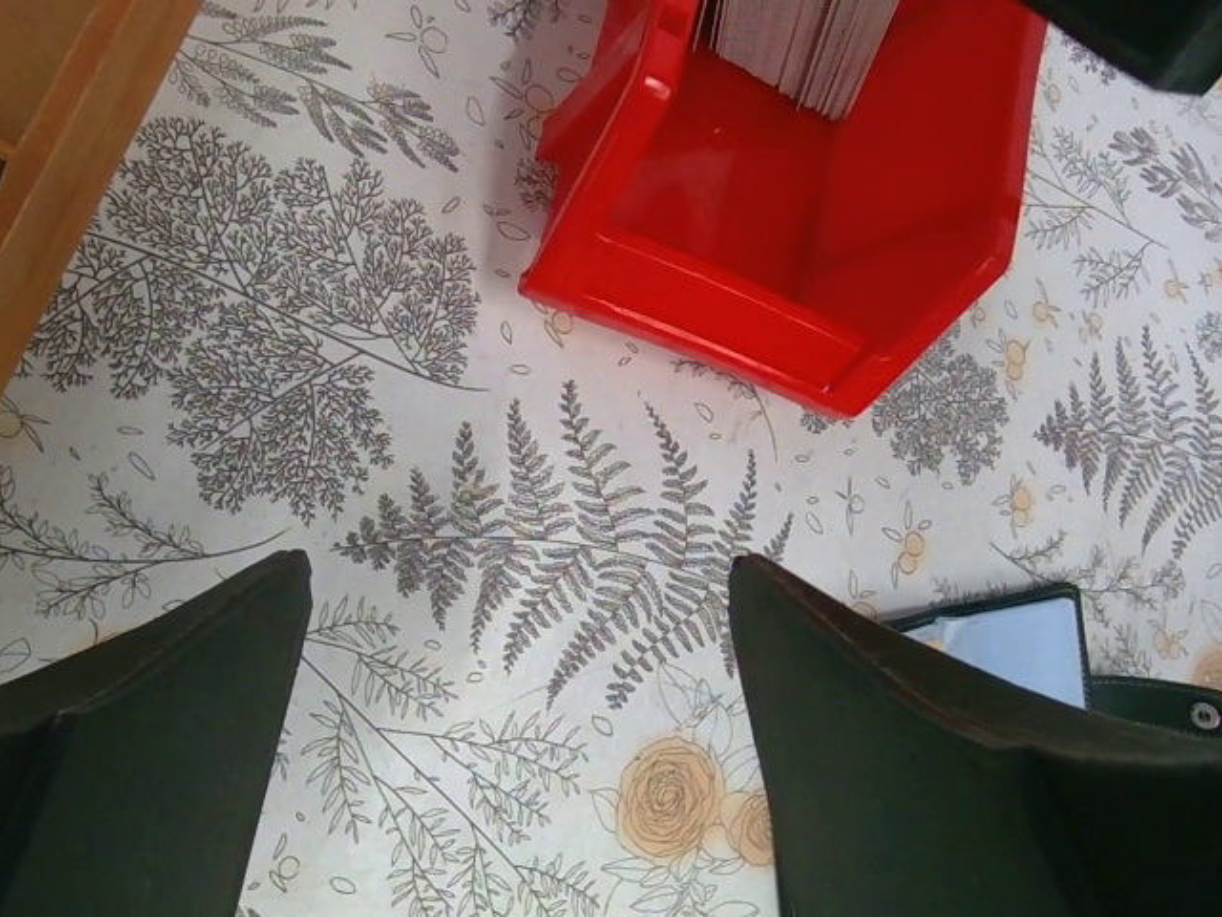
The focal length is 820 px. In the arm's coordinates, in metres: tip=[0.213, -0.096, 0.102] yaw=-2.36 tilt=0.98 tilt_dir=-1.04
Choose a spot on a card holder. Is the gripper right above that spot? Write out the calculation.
Card holder: pixel (1018, 640)
Where the gripper would land: (406, 550)
Gap right in the image ≈ 0.236 m
Gap up in the image ≈ -0.037 m
Image right, in the arm's axes = (cos(yaw), sin(yaw)) = (cos(-2.36), sin(-2.36)) = (-0.710, -0.704)
Image up, in the arm's axes = (-sin(yaw), cos(yaw)) = (0.704, -0.710)
Move = gap right * image right + gap up * image up = 0.236 * (-0.710, -0.704) + (-0.037) * (0.704, -0.710) = (-0.194, -0.140) m
Goal = tip + move = (0.213, -0.096) + (-0.194, -0.140) = (0.019, -0.236) m
Distance to move = sqrt((-0.194)^2 + (-0.140)^2) = 0.239 m
Lined up (within 0.02 m)? 0.239 >= 0.02, so no
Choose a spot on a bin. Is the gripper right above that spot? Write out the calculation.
Bin: pixel (789, 213)
Where the gripper would land: (406, 550)
Gap right in the image ≈ 0.136 m
Gap up in the image ≈ 0.119 m
Image right, in the arm's axes = (cos(yaw), sin(yaw)) = (cos(-2.36), sin(-2.36)) = (-0.710, -0.704)
Image up, in the arm's axes = (-sin(yaw), cos(yaw)) = (0.704, -0.710)
Move = gap right * image right + gap up * image up = 0.136 * (-0.710, -0.704) + 0.119 * (0.704, -0.710) = (-0.013, -0.180) m
Goal = tip + move = (0.213, -0.096) + (-0.013, -0.180) = (0.200, -0.276) m
Distance to move = sqrt((-0.013)^2 + (-0.180)^2) = 0.180 m
Lined up (within 0.02 m)? 0.180 >= 0.02, so no
